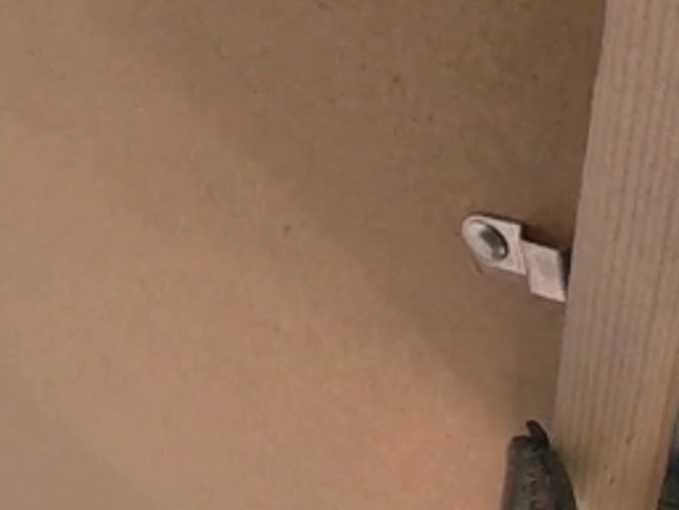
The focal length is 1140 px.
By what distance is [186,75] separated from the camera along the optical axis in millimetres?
204

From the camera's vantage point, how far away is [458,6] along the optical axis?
0.522ft

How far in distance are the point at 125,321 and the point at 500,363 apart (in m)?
0.100

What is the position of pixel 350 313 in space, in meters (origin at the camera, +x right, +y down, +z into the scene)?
(0.003, 0.011, 0.218)

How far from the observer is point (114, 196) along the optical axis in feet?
0.786

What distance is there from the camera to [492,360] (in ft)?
0.659

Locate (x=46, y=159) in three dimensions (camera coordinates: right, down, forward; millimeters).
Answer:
(-55, -18, 246)

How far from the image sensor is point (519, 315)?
0.189 meters

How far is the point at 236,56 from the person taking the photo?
19.3 cm

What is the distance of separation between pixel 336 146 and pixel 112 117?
0.051 meters

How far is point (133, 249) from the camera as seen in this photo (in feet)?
0.815

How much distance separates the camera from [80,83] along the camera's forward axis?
22.3 centimetres

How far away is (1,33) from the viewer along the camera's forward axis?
0.227 metres

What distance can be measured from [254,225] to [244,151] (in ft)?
0.056

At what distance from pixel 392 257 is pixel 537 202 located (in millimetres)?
37

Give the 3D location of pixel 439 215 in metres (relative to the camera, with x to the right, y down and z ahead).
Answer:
(0.016, -0.006, 0.187)
